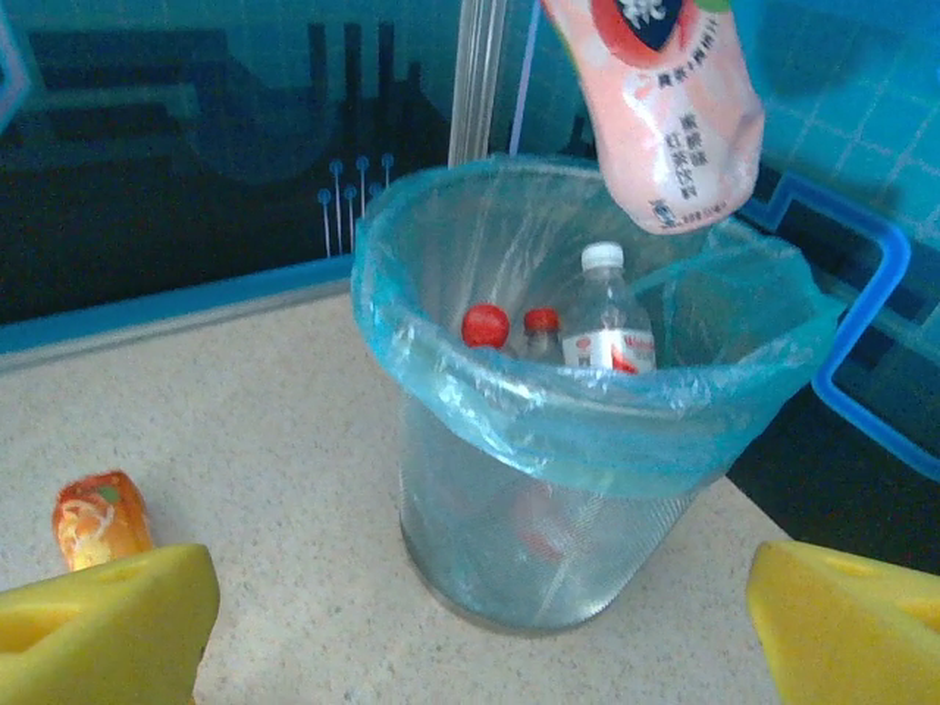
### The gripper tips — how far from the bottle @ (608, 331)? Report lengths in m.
Approximately 0.342 meters.

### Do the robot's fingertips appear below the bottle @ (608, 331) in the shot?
Yes.

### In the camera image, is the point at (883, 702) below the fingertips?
Yes.

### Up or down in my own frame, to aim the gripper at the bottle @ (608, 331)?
Down.

